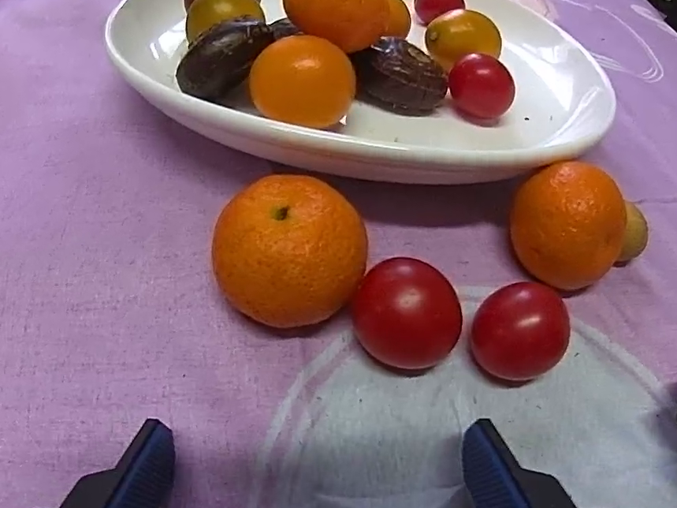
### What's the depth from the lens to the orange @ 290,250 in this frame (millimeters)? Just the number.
121

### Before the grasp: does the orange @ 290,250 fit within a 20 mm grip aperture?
No

